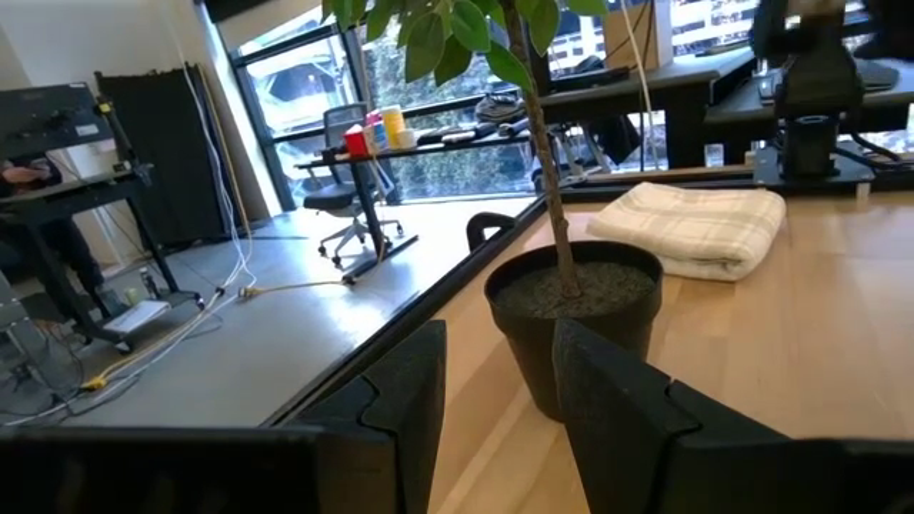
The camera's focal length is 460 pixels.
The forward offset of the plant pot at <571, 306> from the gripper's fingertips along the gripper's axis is 7 inches.
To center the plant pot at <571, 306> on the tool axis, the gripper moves 3 inches right and 3 inches down.
